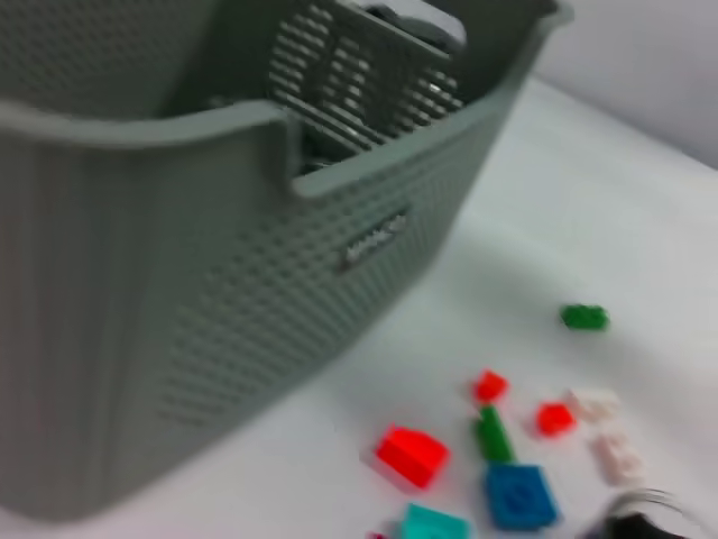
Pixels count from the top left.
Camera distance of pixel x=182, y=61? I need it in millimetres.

around 511mm

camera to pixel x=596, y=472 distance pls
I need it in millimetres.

around 390mm

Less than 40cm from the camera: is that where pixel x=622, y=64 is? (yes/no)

no

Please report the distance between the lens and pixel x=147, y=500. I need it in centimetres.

around 30.3cm

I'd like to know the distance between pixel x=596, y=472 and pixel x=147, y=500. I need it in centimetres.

around 24.4cm

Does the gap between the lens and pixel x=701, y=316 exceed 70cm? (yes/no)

no

